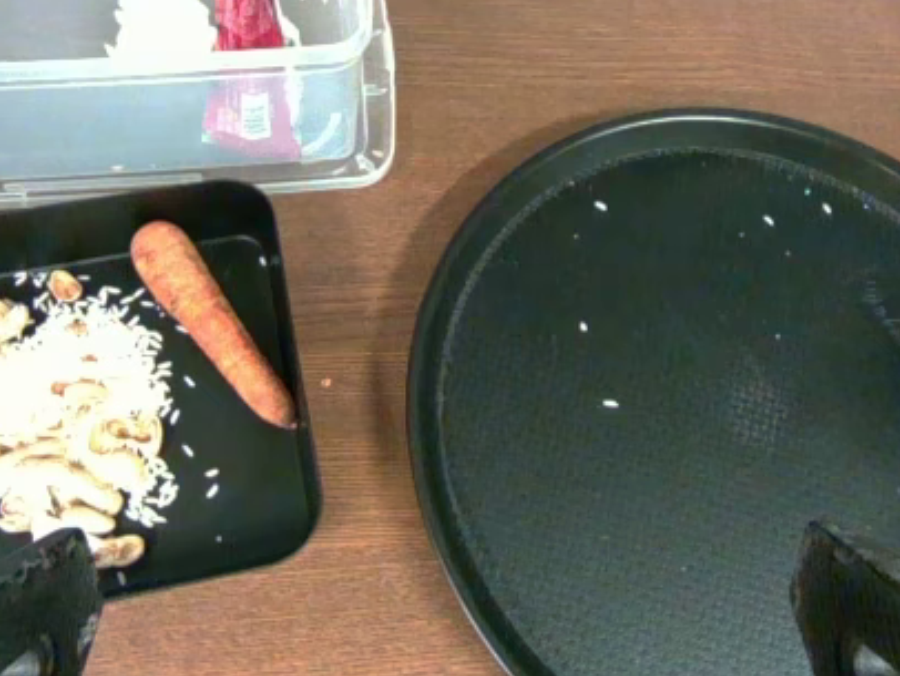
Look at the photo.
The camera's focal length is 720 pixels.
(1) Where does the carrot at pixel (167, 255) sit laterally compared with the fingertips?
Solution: left 13.8 centimetres
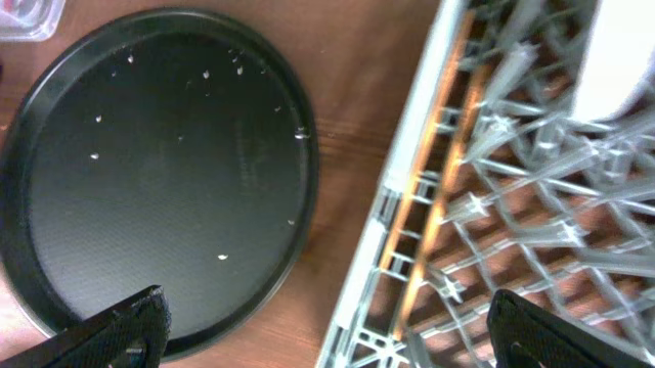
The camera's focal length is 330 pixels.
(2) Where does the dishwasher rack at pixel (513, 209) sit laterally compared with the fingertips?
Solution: right 16.1 centimetres
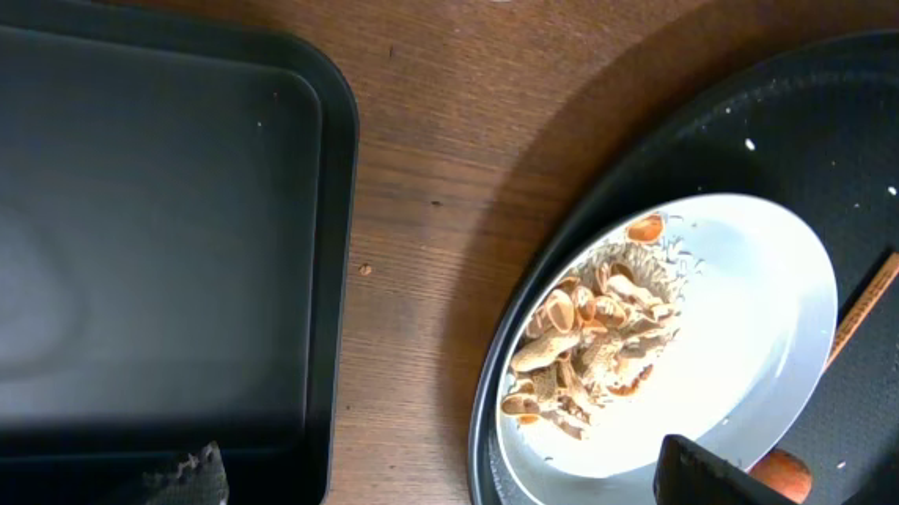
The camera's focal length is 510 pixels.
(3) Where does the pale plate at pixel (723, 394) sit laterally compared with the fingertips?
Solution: right 15.9 centimetres
